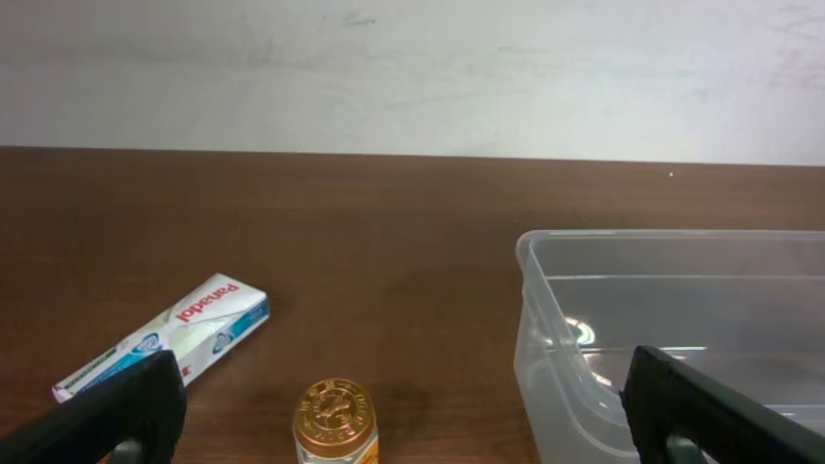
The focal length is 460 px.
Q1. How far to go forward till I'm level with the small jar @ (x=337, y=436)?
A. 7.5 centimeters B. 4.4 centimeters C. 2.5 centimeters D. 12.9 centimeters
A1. A.

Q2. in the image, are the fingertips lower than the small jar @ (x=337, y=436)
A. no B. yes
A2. A.

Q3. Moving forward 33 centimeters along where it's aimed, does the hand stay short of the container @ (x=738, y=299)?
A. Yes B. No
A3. B.

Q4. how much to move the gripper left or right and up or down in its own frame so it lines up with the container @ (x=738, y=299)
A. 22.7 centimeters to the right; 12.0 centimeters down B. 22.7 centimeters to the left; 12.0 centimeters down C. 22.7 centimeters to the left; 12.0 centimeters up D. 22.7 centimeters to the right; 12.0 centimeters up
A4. A.

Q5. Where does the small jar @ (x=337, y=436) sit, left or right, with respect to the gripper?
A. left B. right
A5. A.

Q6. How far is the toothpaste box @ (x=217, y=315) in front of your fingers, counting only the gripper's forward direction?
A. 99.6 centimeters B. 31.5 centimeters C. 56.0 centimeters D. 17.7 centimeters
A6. D.

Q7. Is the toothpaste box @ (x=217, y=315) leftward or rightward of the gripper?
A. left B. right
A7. A.

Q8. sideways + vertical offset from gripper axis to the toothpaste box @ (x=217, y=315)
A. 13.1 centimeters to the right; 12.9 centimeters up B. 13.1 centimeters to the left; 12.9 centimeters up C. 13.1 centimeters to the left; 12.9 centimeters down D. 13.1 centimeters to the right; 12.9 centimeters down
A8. C.

